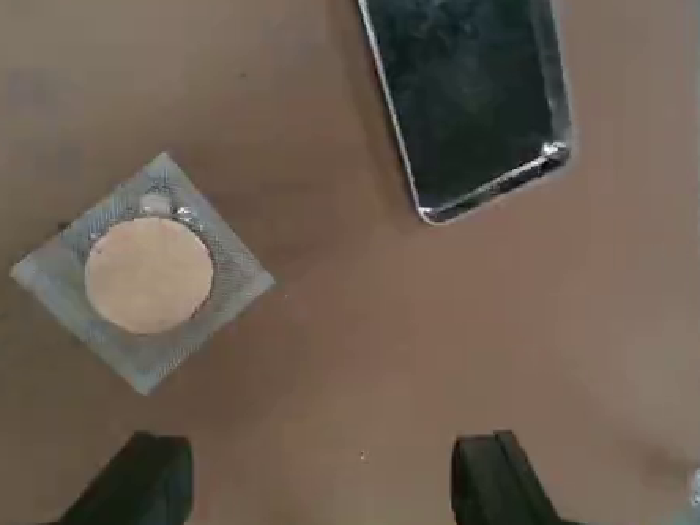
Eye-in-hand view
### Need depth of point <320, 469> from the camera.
Roughly 67.7 cm from the viewpoint.

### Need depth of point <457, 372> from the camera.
Roughly 71.2 cm from the viewpoint.

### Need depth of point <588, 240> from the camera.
Roughly 73.0 cm from the viewpoint.

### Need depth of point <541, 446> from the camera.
Roughly 80.4 cm from the viewpoint.

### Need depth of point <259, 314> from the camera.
Roughly 59.5 cm from the viewpoint.

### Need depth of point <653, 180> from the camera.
Roughly 74.3 cm from the viewpoint.

